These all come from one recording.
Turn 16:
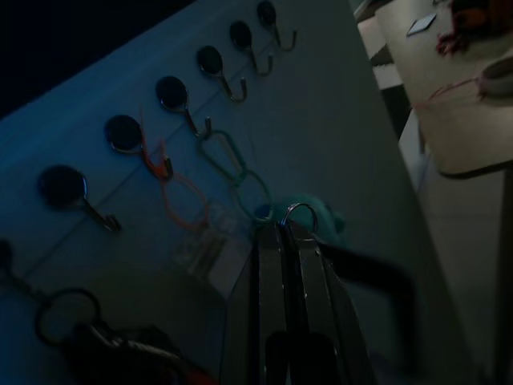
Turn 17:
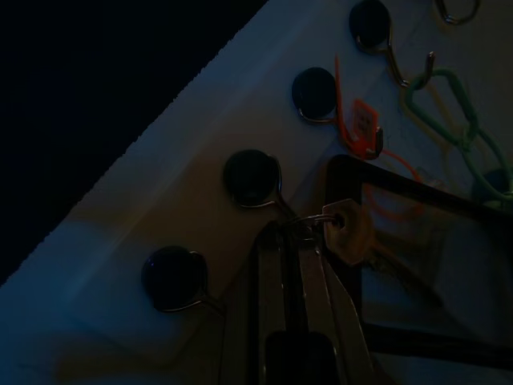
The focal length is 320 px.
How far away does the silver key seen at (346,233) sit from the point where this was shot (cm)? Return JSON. {"result_cm": 10.8}
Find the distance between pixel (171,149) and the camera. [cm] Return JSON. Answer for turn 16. {"result_cm": 17.9}
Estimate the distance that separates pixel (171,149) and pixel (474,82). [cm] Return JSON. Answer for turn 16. {"result_cm": 67.0}
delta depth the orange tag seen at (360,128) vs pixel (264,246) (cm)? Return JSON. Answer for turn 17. {"result_cm": 4.8}
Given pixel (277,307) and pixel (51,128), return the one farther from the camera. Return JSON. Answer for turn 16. {"result": "pixel (51,128)"}
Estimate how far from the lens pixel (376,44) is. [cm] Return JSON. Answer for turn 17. {"result_cm": 13.6}
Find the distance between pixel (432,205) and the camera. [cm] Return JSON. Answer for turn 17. {"result_cm": 13.5}
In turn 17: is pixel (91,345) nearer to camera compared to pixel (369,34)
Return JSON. {"result": true}
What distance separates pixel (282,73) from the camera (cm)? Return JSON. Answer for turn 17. {"result_cm": 12.3}
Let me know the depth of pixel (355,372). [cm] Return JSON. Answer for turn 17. {"result_cm": 6.2}
